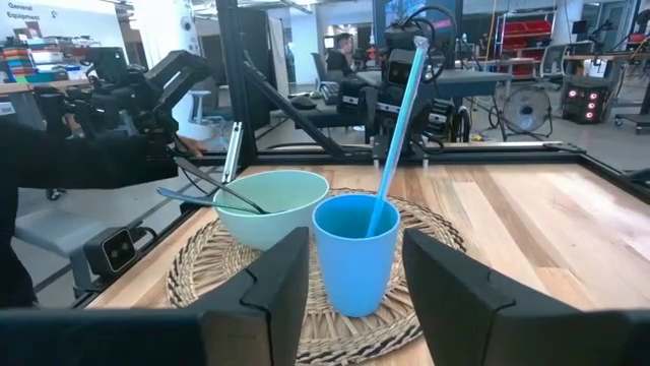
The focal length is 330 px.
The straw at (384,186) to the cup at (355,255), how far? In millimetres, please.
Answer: They're about 66 mm apart.
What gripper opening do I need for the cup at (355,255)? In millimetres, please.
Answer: About 66 mm.
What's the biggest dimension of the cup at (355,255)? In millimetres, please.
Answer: My estimate is 118 mm.
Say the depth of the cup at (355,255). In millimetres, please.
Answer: The camera is 273 mm from the cup at (355,255).
